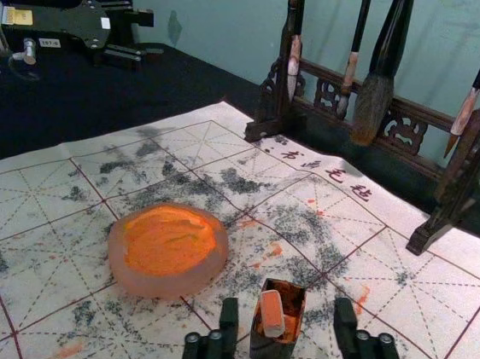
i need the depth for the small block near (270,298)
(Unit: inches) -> 6.9 in
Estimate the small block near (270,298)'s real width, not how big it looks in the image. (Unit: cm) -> 1.1 cm
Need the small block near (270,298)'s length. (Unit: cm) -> 2.4 cm
